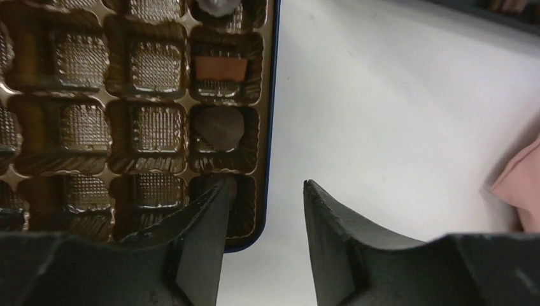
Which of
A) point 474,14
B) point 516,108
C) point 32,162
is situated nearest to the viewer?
point 32,162

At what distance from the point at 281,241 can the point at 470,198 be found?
222 millimetres

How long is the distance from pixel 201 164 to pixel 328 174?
0.392ft

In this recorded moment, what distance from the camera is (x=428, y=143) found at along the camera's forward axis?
272 mm

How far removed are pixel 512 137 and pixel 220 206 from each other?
0.345m

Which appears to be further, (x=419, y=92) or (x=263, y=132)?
(x=419, y=92)

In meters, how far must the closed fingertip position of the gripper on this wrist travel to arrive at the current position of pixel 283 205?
0.096

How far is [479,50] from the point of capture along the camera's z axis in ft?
0.877

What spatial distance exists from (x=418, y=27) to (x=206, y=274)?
10.43 inches

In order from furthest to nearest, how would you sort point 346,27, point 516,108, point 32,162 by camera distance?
point 516,108 > point 346,27 > point 32,162

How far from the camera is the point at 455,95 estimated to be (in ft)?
0.885

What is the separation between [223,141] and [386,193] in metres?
0.174

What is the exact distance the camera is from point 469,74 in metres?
0.270

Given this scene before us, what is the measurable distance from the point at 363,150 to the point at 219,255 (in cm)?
17.8

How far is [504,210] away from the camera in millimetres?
320

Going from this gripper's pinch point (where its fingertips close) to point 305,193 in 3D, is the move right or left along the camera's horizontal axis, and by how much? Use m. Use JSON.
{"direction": "right", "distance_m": 0.021}

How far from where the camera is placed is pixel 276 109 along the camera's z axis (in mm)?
223

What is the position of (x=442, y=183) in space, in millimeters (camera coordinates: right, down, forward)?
(183, 31, 287)

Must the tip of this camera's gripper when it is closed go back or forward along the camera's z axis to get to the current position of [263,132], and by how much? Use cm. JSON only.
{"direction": "forward", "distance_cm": 2.0}

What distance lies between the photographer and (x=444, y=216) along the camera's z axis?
0.297 meters

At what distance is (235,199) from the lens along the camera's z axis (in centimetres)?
18.8

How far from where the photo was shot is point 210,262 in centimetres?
10.2

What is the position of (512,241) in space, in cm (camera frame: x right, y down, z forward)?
(3.0, 1.1, 3.3)

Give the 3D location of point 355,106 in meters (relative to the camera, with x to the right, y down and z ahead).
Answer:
(0.077, -0.042, 0.242)

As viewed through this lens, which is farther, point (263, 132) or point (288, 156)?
point (288, 156)

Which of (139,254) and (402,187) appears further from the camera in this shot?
(402,187)

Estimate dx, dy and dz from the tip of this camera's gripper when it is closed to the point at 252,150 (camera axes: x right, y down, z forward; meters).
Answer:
(-0.009, -0.019, 0.028)
